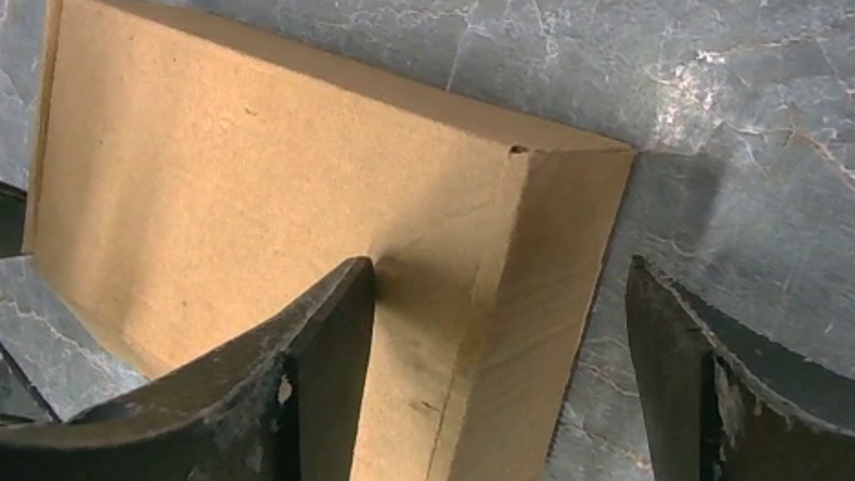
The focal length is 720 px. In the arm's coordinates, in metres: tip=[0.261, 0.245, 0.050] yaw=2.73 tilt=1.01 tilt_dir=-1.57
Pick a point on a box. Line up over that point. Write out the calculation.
Box: pixel (221, 160)
Going straight down, the gripper lands at: (497, 277)
Error right in the picture ~ -0.073 m
Error up in the picture ~ 0.027 m
Picture right, in the arm's axes = (cos(yaw), sin(yaw)) = (cos(2.73), sin(2.73)) = (-0.916, 0.400)
Picture up, in the arm's axes = (-sin(yaw), cos(yaw)) = (-0.400, -0.916)
Move = error right * picture right + error up * picture up = -0.073 * (-0.916, 0.400) + 0.027 * (-0.400, -0.916) = (0.056, -0.054) m
Goal = tip + move = (0.261, 0.245) + (0.056, -0.054) = (0.317, 0.191) m
Length of the move = sqrt(0.056**2 + (-0.054)**2) = 0.078 m
Lined up to begin with (within 0.02 m)? 0.078 >= 0.02, so no
